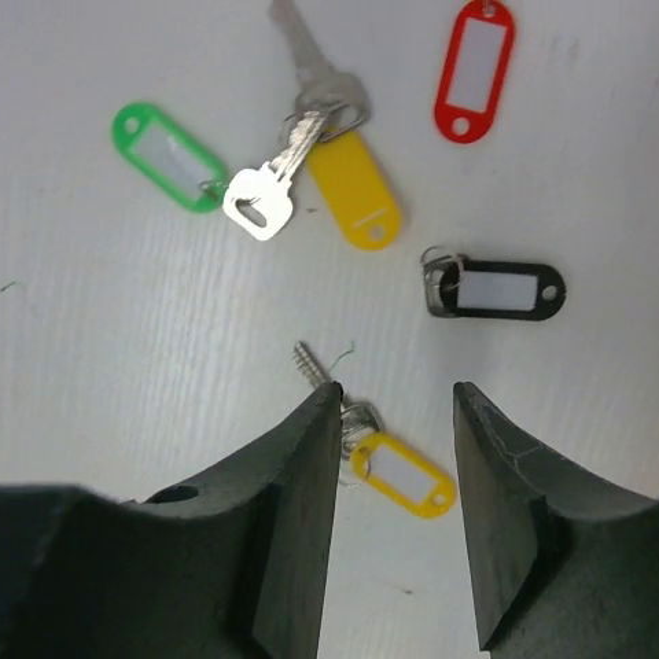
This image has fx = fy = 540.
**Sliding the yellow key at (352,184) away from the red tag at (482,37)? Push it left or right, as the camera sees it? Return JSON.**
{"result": "left"}

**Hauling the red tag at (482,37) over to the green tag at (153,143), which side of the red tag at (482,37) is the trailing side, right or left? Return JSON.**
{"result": "right"}

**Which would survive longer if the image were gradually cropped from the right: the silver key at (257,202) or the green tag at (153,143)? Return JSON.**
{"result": "the green tag"}

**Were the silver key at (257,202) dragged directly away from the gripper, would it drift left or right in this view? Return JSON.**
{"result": "left"}

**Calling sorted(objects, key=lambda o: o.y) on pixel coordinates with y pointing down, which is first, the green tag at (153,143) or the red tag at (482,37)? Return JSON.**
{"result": "the red tag"}

